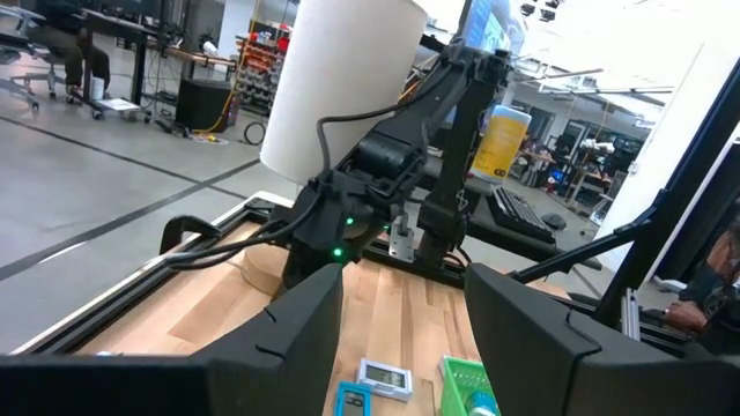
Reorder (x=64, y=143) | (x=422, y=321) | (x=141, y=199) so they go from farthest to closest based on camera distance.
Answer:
(x=64, y=143) > (x=141, y=199) > (x=422, y=321)

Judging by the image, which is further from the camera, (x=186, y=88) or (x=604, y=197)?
(x=604, y=197)

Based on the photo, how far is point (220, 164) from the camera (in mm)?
3293

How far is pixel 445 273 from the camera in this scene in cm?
71.2

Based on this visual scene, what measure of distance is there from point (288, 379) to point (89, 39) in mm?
4175

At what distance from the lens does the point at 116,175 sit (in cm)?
251.2

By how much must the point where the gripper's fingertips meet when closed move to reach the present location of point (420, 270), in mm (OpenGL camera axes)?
(79, -92, -602)

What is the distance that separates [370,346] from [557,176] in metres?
4.747

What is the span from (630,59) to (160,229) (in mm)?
4906

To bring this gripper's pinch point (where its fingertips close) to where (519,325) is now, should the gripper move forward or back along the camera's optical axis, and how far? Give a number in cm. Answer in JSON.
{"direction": "back", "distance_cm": 3.5}

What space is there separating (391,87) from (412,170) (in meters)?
0.095

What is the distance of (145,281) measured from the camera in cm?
43.9

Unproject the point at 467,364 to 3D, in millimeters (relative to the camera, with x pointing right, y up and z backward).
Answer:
(106, -171, -419)

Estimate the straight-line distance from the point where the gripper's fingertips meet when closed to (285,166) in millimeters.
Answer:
349

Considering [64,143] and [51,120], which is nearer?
[64,143]

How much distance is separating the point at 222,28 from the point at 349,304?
15.620 ft

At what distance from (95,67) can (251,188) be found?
186.5 centimetres

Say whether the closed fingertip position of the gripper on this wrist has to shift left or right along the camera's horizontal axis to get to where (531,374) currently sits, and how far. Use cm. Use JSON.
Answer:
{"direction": "right", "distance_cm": 2.0}

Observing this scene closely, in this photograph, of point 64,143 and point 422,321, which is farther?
point 64,143

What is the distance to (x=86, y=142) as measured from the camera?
2.853 meters

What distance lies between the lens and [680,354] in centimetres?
70.4

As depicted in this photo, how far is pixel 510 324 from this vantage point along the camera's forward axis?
0.256 ft

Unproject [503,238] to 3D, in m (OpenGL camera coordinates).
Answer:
(0.336, -0.068, -0.965)

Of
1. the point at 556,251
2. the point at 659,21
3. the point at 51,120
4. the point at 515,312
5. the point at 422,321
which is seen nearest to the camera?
the point at 515,312

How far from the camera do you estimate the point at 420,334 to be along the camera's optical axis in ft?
1.764

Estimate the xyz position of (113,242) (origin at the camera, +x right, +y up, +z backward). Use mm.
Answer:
(-1280, -147, -1832)

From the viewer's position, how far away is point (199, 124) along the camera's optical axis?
12.069 feet
